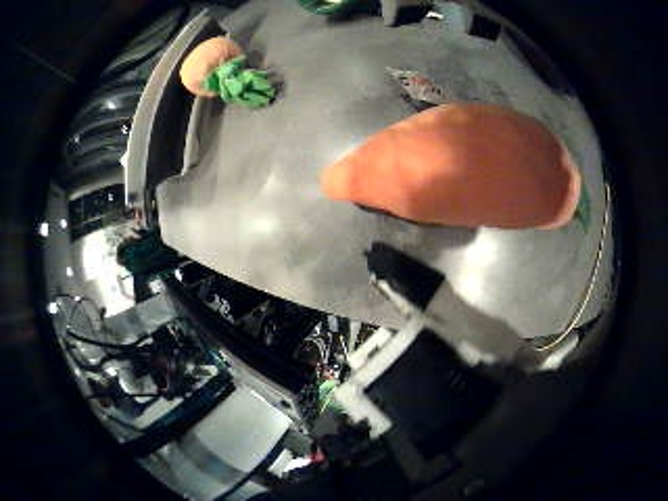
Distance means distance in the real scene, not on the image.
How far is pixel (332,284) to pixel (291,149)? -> The 3D distance between pixel (332,284) and pixel (291,149) comes to 0.126 m.
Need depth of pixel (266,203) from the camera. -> Pixel (266,203) has a depth from the camera of 0.146 m.
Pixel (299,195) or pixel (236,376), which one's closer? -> Comparing how far pixel (236,376) and pixel (299,195) are from the camera, the nearer is pixel (299,195).
